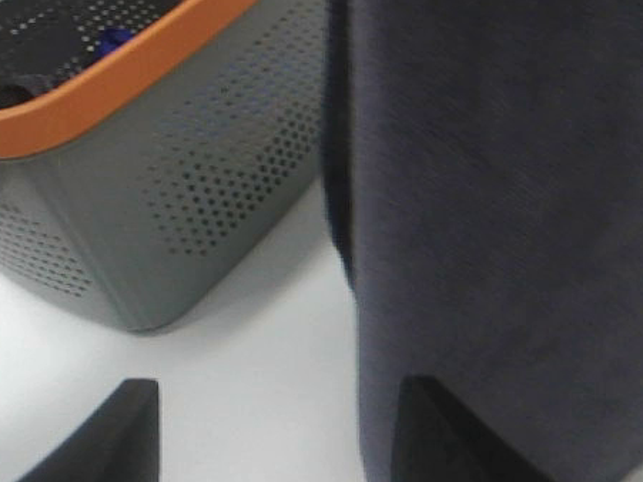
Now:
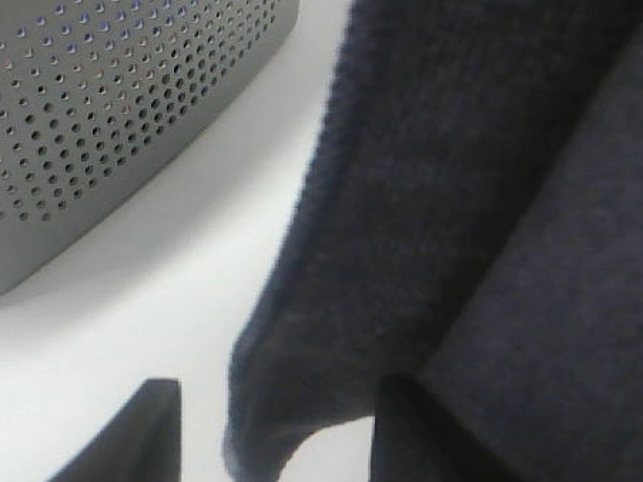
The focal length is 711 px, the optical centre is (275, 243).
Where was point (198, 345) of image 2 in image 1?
[328, 335]
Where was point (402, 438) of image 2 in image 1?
on the gripper
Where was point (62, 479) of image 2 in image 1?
on the gripper
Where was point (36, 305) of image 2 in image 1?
[202, 324]
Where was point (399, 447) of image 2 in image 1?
on the gripper
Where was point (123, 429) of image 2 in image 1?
on the gripper
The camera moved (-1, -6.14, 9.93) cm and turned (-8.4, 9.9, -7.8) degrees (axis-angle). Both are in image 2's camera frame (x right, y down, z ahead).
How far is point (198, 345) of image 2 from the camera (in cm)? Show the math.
Same point in image 1: (328, 335)
Lens distortion: small
Corrected for the turn = (328, 335) rotated by (8.4, -9.9, 7.8) degrees = (199, 228)
Parallax in y = 228 - 345 = -117 px
Pixels from centre = 228 - 243 = -15 px
Depth = (focal length × move down - pixels from centre × move ahead) / parallax = (711 × (-6.14) - (-15) × 9.93) / (-117) = (-4365.54 - (-148.95)) / (-117) = -4216.59 / (-117) = 36.0 cm
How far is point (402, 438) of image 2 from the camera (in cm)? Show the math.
Same point in image 1: it moves with the camera, so can't triangulate
Estimated depth ≈ 10.0 cm
